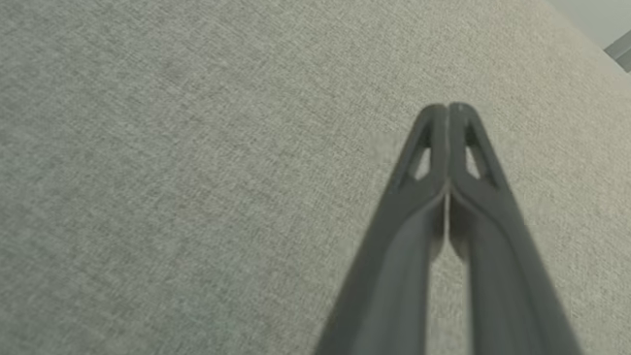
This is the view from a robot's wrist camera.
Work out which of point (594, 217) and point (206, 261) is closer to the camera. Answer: point (206, 261)
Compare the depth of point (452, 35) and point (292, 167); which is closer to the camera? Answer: point (292, 167)
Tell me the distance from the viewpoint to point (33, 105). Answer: 16.0 cm
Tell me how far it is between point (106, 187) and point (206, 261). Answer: 3.7 cm
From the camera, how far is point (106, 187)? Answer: 16.0 cm
